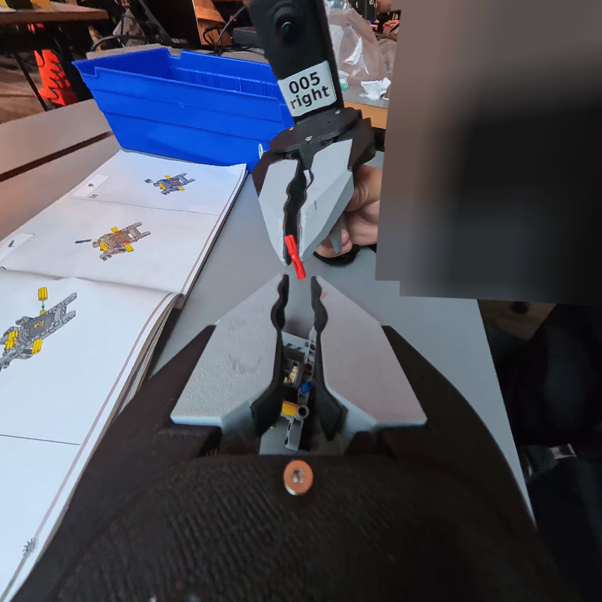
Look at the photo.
Q1. How far does the camera sit from the grey table at <234, 247> in inches? Number only.
A1. 10.9

Q2. How far does the camera sit from the red pin at <294, 257> in inches? Number only.
A2. 5.1

Q3. How far does the camera sit from the grey lego assembly at <298, 391> in inches? Number only.
A3. 6.7

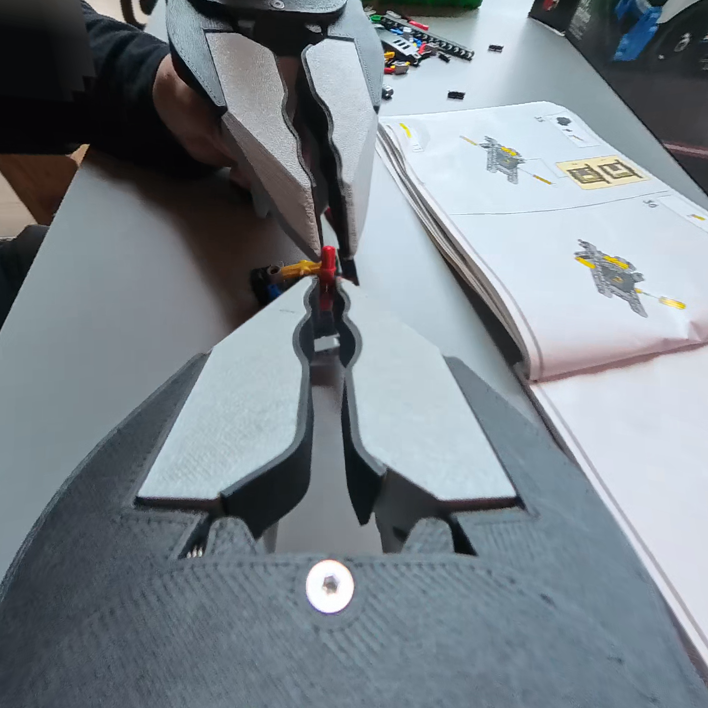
Q4. How far does the camera sit from point <181, 386> in inches? Number only.
A4. 3.3

Q5. How far does the camera sit from point <255, 367> in inches? Number only.
A5. 3.6

Q6. How far does the camera sit from point <643, 493> in inches? Number only.
A6. 7.1

